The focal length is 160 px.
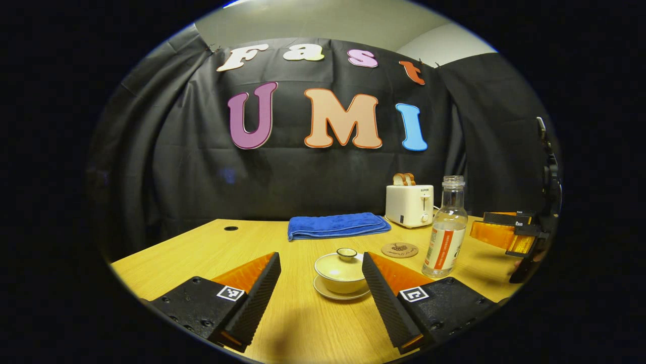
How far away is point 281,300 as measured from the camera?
0.543ft

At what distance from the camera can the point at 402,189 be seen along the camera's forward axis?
50.4 cm

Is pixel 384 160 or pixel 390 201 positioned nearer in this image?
pixel 390 201

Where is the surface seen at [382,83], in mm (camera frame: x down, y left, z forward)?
(-611, -322, 648)

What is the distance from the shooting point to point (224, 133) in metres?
0.585

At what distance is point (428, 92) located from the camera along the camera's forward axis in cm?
67.9

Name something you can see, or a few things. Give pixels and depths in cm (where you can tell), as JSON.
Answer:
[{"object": "white toaster", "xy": [410, 205], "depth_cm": 46.8}, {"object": "round brown cork coaster", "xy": [399, 249], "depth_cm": 31.8}, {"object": "matching saucer", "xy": [328, 292], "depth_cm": 17.4}, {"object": "light wood-grain table", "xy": [202, 253], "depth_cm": 26.3}, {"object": "clear glass water bottle", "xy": [446, 235]}, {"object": "folded blue towel", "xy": [337, 225], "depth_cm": 52.1}]

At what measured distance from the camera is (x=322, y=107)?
1.951ft

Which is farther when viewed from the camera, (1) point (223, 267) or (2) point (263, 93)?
(2) point (263, 93)

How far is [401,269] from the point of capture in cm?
10.1

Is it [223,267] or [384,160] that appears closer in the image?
[223,267]

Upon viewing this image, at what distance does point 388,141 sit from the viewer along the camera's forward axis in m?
0.664

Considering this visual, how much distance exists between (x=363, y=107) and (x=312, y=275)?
2.357ft

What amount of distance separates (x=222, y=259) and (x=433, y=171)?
92.2 centimetres

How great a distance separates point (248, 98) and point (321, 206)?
2.047ft

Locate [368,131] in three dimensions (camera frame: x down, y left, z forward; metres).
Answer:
(-0.265, -0.202, 0.642)

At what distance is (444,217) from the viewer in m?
0.187

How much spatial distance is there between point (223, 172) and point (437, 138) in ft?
3.515
